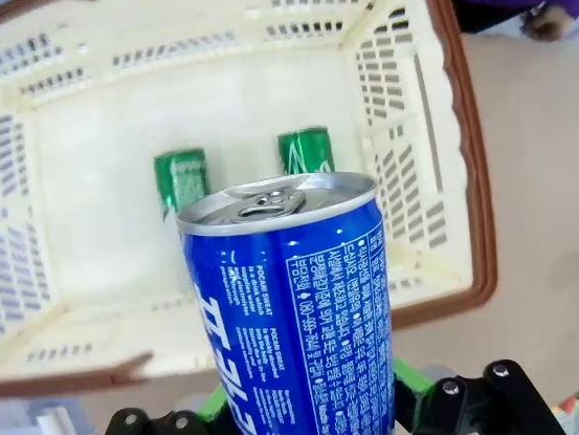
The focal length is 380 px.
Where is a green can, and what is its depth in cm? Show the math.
Pixel: (306, 152)
Edge pixels: (281, 156), (331, 147)
Size in pixels = sqrt((331 - 281)**2 + (156 - 147)**2) = 51 px
Actual size ~ 4.5 cm
Distance from the camera = focal length * actual size / size in pixels = 380 * 4.5 / 51 = 33.5 cm
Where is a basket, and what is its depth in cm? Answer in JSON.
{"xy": [83, 83], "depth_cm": 33.2}
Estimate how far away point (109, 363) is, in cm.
20.6
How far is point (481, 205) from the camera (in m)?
0.216
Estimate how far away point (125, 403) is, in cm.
40.4
